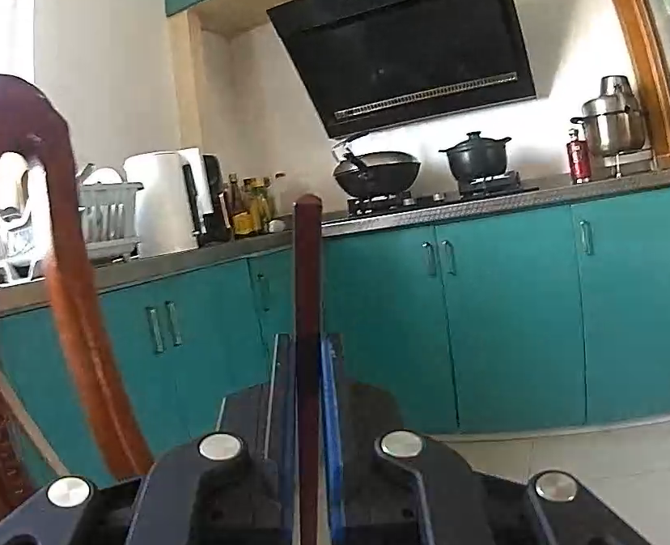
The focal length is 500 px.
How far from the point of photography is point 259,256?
1.386m

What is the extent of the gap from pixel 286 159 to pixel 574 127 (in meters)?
1.245

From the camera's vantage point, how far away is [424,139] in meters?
1.927

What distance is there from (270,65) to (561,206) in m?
1.487

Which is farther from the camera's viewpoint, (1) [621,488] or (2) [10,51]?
(2) [10,51]

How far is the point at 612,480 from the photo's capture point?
1137 mm

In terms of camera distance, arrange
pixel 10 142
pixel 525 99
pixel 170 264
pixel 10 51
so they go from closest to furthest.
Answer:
pixel 10 142, pixel 170 264, pixel 10 51, pixel 525 99

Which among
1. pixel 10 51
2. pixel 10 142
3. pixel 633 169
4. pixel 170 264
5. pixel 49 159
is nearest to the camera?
pixel 10 142

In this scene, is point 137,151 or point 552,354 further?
point 137,151

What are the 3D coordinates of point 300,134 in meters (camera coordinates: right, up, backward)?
(-0.151, 0.613, -2.158)

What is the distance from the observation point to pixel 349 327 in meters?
1.660

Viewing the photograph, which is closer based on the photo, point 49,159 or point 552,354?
point 49,159

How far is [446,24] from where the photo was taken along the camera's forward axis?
5.276 feet

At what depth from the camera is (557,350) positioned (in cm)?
140.5

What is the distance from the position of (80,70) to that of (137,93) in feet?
0.889

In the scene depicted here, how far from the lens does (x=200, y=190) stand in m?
1.228

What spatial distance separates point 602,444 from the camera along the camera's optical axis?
1326 mm

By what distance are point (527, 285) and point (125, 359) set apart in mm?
1110

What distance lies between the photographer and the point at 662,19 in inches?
46.96

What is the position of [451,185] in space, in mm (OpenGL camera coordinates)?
(456, 332, -1897)

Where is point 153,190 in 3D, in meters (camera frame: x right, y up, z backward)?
(-0.425, 0.187, -1.104)

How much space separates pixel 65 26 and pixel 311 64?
3.125 ft

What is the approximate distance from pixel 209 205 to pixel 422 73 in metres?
1.021
